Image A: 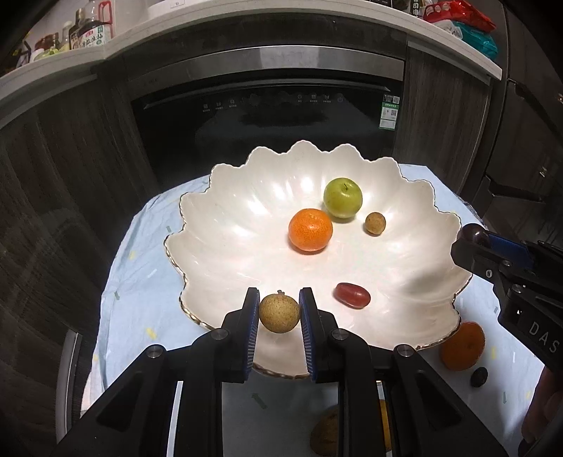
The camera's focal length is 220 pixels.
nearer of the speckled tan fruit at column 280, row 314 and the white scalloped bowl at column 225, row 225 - the speckled tan fruit
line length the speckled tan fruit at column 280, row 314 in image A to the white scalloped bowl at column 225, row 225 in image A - 15.4 centimetres
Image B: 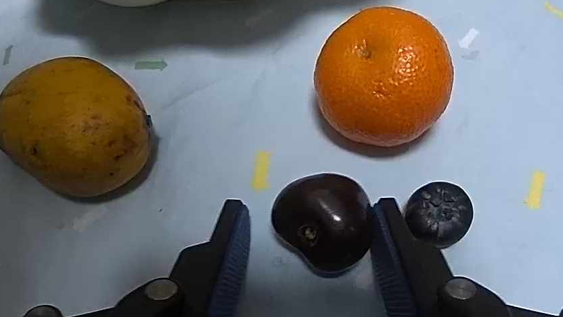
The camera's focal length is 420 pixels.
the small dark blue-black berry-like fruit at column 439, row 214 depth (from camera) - 11.6 centimetres
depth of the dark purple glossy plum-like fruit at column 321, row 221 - 10.6 centimetres
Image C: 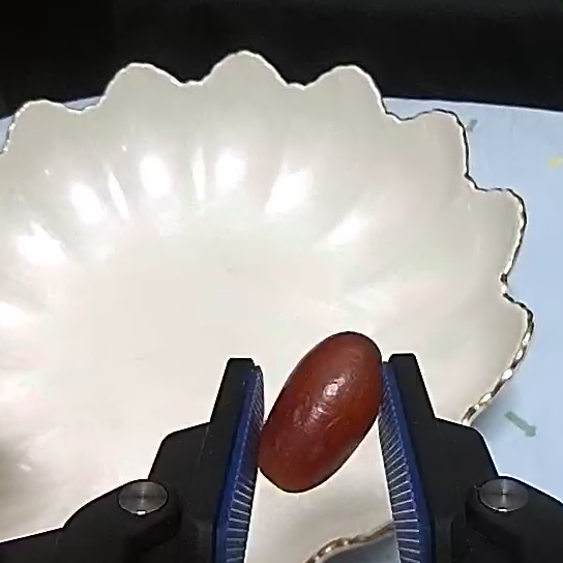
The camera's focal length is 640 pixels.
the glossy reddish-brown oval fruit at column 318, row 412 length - 3.3 centimetres
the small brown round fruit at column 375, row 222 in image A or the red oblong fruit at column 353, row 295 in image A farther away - the small brown round fruit
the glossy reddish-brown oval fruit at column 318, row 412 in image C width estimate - 1.7 centimetres
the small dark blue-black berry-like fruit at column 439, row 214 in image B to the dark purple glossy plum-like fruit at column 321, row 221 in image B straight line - 3.7 centimetres
